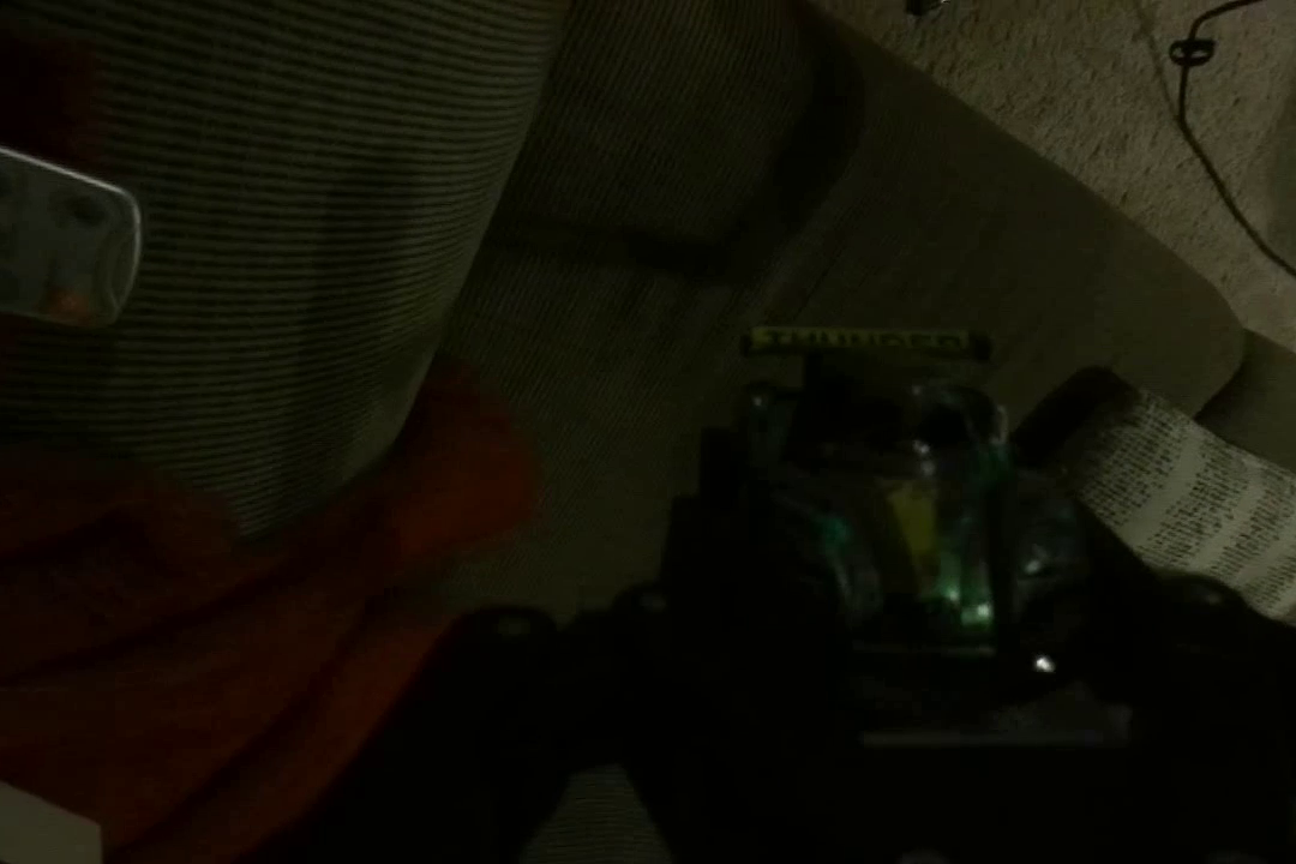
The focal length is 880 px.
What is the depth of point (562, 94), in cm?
55.2
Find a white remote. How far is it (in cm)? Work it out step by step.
Pixel: (41, 226)
Edge pixels: (18, 314), (46, 162)
Size in pixels = √((46 − 18)² + (314 − 162)²) = 155 px
True size ≈ 4.4 cm
Depth = focal length × true size / size in pixels = 880 × 4.4 / 155 = 25.0 cm
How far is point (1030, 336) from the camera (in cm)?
82.0
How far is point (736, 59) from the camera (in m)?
0.578
